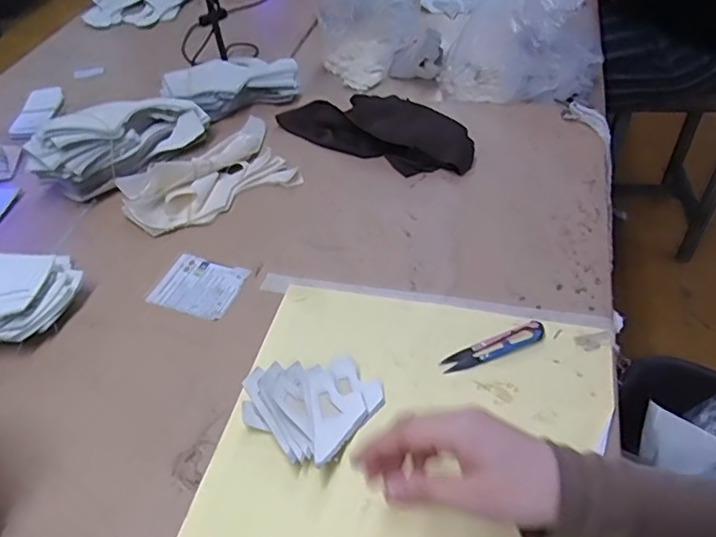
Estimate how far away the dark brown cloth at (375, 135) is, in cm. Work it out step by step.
Endpoints: (284, 112), (463, 175)
Physical size ≈ 25.3 cm
Size in the image = √((463 - 284)² + (175 - 112)²) = 190 px
Focal length ≈ 580 px
Depth = focal length · physical size / size in the image = 580 · 25.3 / 190 = 77.2 cm
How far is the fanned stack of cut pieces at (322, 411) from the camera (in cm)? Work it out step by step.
Endpoints: (241, 403), (384, 403)
Physical size ≈ 12.1 cm
Size in the image = 384 - 241 = 143 px
Depth = focal length · physical size / size in the image = 580 · 12.1 / 143 = 49.1 cm
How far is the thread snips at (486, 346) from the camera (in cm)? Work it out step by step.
Endpoints: (443, 371), (544, 329)
Physical size ≈ 10.0 cm
Size in the image = √((544 - 443)² + (371 - 329)²) = 109 px
Depth = focal length · physical size / size in the image = 580 · 10.0 / 109 = 53.2 cm
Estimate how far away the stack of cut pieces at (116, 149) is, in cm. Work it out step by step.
Endpoints: (36, 175), (192, 101)
Physical size ≈ 22.2 cm
Size in the image = √((192 - 36)² + (175 - 101)²) = 173 px
Depth = focal length · physical size / size in the image = 580 · 22.2 / 173 = 74.4 cm
